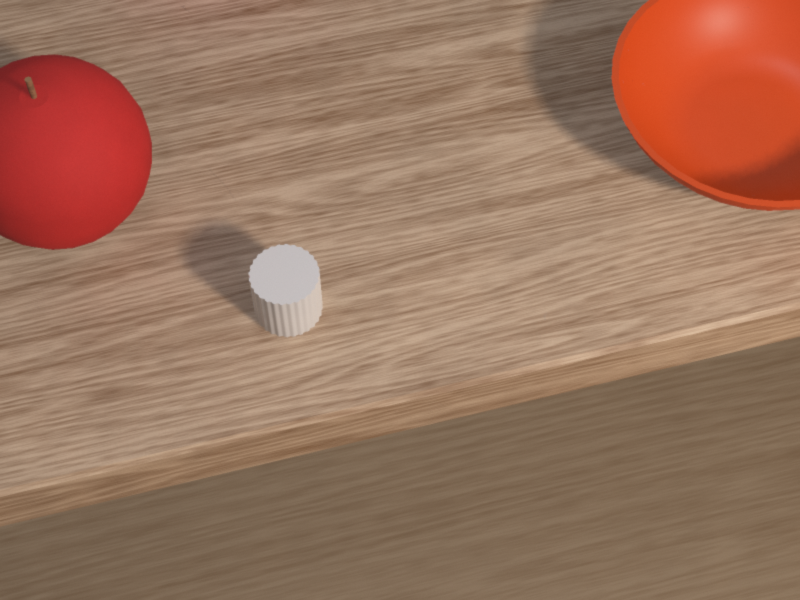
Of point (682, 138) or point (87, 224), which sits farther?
point (682, 138)

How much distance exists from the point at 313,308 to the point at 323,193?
0.213 feet

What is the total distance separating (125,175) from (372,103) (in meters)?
0.127

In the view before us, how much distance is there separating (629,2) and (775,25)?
0.223ft

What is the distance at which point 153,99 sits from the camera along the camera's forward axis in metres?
0.646

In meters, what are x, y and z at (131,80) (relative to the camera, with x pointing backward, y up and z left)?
(-0.652, 0.098, 0.120)

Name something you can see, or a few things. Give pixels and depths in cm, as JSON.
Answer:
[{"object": "cap", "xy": [286, 290], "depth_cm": 56.6}]

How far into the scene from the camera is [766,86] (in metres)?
0.644

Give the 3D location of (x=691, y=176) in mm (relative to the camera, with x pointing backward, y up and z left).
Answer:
(-612, 52, -122)

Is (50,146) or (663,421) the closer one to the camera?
(50,146)

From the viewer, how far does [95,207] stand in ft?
1.854

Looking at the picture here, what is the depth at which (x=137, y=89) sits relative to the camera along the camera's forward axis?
2.129 ft

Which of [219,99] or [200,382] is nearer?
[200,382]

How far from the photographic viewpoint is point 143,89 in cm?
64.9

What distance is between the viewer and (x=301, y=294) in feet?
1.855

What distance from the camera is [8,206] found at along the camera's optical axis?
0.558 metres

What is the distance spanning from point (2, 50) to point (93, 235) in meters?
0.133

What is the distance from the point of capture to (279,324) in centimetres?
57.7
